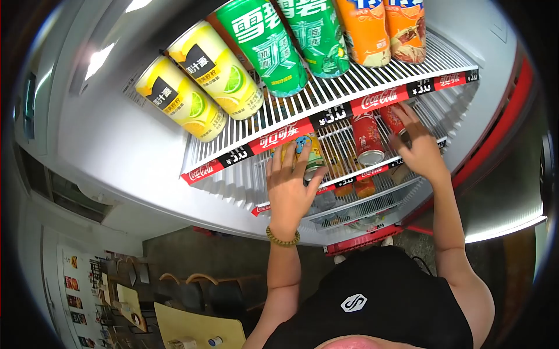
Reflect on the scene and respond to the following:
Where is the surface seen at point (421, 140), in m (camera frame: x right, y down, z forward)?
(0.271, -0.069, 0.258)

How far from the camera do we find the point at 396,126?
0.301 metres

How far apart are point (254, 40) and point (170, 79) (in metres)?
0.105

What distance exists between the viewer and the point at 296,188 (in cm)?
32.3

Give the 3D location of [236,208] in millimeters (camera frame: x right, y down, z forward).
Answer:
(-91, 67, 362)

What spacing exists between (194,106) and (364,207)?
0.975m

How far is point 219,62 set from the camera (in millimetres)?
157

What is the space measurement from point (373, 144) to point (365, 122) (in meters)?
0.055

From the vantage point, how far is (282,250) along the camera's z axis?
0.349 meters

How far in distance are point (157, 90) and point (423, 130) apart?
437mm

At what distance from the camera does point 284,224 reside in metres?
0.327

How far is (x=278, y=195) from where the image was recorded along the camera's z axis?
33.2 centimetres

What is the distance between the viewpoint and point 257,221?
428 mm

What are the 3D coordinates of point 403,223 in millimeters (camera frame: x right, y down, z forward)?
(805, 305, 933)

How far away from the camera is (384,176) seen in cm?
53.8

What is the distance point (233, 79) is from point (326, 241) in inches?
46.23

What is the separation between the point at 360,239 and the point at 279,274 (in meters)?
0.923

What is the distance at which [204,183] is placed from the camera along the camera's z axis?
29.4 centimetres
